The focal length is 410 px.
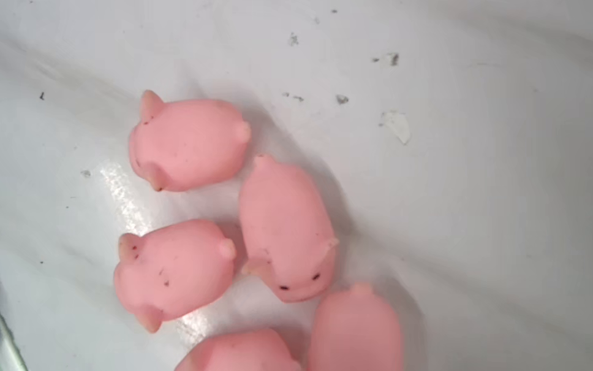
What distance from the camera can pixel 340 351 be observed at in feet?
0.444

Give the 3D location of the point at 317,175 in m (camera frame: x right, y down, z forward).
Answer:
(0.007, -0.004, 0.161)

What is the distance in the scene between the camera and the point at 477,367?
15.1cm

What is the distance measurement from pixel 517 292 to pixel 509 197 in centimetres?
3.2

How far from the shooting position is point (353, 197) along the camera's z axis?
0.159 m

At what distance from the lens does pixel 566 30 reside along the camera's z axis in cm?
15.9

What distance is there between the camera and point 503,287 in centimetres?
15.3

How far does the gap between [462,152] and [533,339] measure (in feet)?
0.215

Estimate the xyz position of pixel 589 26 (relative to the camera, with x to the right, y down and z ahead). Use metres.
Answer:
(0.103, -0.053, 0.158)

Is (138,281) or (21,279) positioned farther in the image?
(21,279)

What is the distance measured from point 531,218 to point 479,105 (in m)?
0.041

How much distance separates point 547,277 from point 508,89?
0.064m

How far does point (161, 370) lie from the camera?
0.522 feet

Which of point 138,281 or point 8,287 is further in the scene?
point 8,287

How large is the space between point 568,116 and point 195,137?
0.132 meters

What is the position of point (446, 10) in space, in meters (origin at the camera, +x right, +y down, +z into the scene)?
(0.055, -0.061, 0.163)

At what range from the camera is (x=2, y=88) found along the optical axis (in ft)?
0.573

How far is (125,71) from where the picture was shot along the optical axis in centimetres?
17.1

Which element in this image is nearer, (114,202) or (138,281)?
(138,281)

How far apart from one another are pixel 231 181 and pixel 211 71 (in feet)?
0.143

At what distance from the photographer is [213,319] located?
0.159 metres
